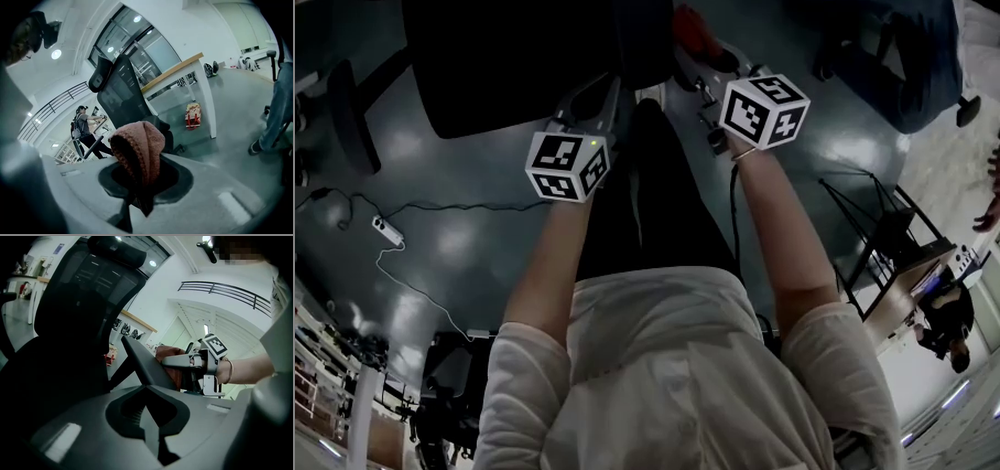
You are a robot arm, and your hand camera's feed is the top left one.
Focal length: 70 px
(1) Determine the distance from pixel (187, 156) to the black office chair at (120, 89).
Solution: 83.4 cm
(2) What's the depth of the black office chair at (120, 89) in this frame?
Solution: 40.6 cm
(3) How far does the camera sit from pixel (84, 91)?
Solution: 316.7 cm
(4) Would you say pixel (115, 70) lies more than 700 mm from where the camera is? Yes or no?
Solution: no
